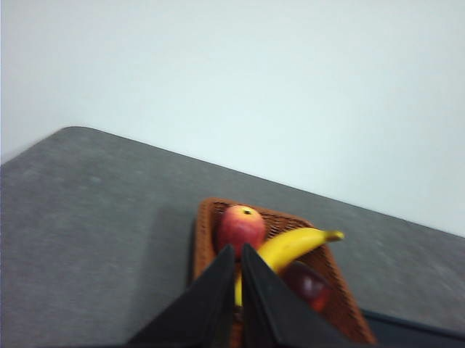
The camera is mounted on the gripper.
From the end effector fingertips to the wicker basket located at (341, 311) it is 32.2 centimeters.
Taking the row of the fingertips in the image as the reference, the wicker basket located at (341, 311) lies below it.
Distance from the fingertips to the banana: 33.7 centimeters.
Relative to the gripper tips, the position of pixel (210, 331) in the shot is lower.
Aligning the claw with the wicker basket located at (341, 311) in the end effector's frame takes 12.1 centimeters to the right and 21.7 centimeters down.
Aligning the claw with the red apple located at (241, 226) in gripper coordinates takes 0.4 centimeters to the right and 15.0 centimeters down.
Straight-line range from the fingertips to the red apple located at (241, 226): 32.1 centimeters.
